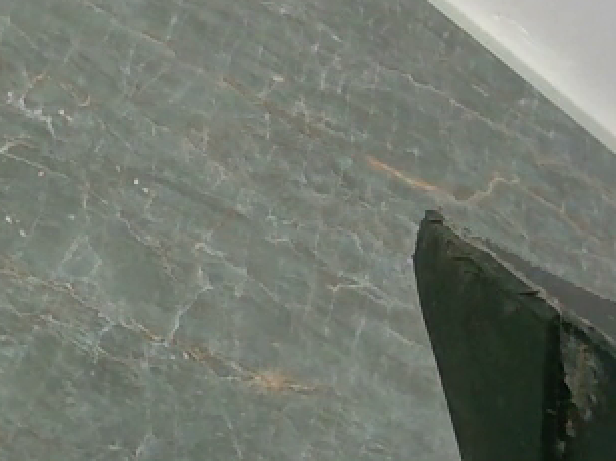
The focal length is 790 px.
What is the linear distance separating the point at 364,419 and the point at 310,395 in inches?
1.39

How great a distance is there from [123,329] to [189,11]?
22.4 centimetres

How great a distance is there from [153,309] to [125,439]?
0.227 feet

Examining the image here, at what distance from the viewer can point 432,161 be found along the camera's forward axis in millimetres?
560

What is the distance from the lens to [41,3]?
464 mm

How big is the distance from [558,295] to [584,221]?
1.709ft

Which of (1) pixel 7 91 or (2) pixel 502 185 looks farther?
(2) pixel 502 185

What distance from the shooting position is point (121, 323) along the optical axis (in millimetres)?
418

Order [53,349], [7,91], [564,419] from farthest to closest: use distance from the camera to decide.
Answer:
1. [7,91]
2. [53,349]
3. [564,419]

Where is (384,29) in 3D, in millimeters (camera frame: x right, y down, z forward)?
(57, -151, 588)

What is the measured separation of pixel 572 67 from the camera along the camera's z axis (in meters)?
0.645

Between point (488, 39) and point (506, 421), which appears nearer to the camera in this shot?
point (506, 421)

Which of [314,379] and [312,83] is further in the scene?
[312,83]

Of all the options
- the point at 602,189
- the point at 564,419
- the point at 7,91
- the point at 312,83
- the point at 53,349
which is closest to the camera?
the point at 564,419

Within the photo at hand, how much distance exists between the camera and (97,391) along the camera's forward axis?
15.77 inches

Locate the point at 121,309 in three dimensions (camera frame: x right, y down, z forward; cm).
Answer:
(-10.1, 4.2, 42.1)

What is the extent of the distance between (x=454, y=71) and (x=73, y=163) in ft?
1.008

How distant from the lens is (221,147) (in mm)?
486

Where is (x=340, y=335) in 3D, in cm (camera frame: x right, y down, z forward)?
(1.7, 6.1, 47.6)

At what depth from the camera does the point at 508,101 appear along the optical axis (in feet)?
2.025

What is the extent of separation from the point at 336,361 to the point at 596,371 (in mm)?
383

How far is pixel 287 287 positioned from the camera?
472 millimetres

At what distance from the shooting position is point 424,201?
543 mm
